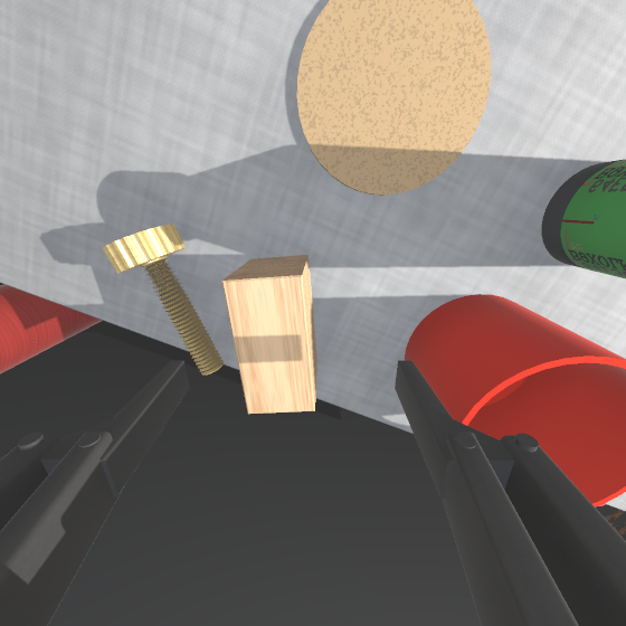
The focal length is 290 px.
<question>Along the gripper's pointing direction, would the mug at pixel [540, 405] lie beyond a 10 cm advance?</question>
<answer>Nope</answer>
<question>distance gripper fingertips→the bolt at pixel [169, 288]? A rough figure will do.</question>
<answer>~10 cm</answer>
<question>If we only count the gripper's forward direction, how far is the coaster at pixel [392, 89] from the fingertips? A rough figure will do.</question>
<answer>~8 cm</answer>
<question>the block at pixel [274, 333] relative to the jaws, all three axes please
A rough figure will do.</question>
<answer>Left by 1 cm, up by 1 cm, forward by 3 cm</answer>
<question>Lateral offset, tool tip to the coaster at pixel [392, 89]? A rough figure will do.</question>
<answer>Right by 5 cm</answer>
